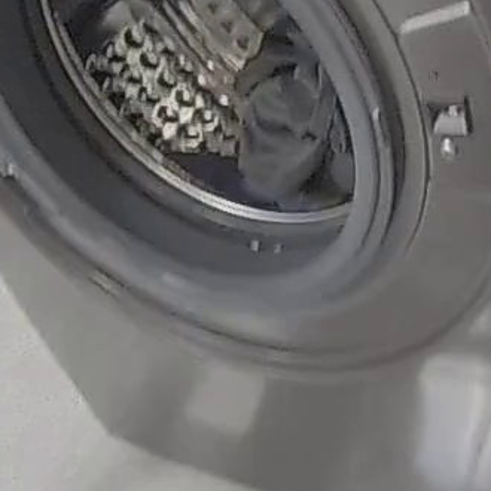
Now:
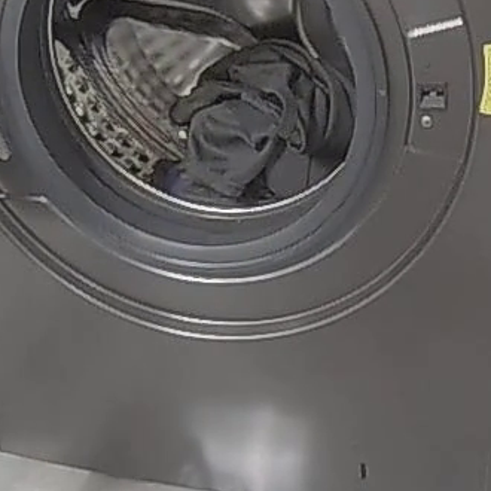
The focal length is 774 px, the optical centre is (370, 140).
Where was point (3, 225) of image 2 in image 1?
[39, 240]
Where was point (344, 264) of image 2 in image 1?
[382, 312]
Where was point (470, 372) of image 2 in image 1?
out of view
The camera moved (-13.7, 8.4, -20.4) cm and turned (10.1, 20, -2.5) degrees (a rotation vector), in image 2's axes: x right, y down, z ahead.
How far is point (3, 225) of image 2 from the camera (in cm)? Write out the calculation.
In image 1: (39, 240)
Lens distortion: too large to triangulate
Depth ≈ 66.2 cm
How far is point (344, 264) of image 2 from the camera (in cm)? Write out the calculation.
In image 1: (382, 312)
Lens distortion: small
With the camera's turn undone = (382, 312) rotated by (-10.1, -20, 2.5) degrees = (81, 474)
Shift in x = 81 − 344 = -263 px
Pixels from centre = 81 − 370 = -289 px
Depth = (focal length × move right − pixels from centre × move ahead) ÷ shift = (774 × (-13.7) − (-289) × (-20.4)) ÷ (-263) = (-10603.8 − 5895.6) ÷ (-263) = -16499.4 ÷ (-263) = 62.7 cm
